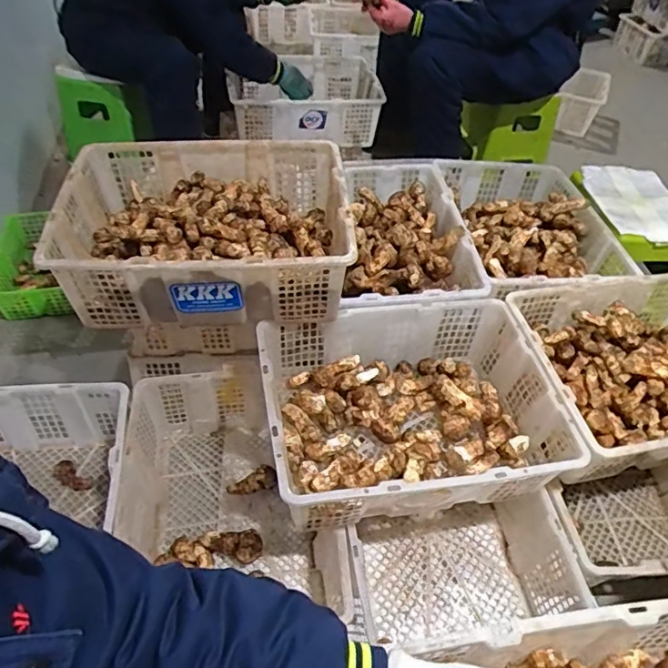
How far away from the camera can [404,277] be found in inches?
42.72

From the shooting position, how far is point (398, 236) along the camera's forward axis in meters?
1.151

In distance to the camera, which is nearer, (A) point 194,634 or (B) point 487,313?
(A) point 194,634

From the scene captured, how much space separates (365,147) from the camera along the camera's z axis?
6.090ft

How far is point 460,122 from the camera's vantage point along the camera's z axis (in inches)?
71.42

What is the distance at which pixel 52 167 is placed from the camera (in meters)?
1.836

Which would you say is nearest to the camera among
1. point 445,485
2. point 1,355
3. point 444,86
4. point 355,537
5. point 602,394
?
point 445,485

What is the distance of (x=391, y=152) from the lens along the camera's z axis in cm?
188.2

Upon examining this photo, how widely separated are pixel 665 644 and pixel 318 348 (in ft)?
2.268

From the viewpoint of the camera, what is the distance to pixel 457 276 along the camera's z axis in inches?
47.44

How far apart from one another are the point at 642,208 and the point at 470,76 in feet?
2.087

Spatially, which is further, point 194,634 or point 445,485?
point 445,485

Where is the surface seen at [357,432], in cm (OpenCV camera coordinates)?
(4.2, 18.1, 97.0)

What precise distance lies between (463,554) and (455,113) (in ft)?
4.498

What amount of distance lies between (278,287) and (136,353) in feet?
1.329

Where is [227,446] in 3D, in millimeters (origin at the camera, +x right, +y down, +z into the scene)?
(-235, 247, 1162)

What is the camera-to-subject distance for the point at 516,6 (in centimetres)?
152.9

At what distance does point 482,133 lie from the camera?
1953 mm

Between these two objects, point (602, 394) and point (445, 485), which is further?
point (602, 394)

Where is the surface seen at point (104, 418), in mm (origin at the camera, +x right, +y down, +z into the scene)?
(-479, 175, 1104)

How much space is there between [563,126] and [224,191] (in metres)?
1.953

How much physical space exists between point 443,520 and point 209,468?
1.605 ft

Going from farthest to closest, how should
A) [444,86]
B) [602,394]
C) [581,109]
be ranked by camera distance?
1. [581,109]
2. [444,86]
3. [602,394]
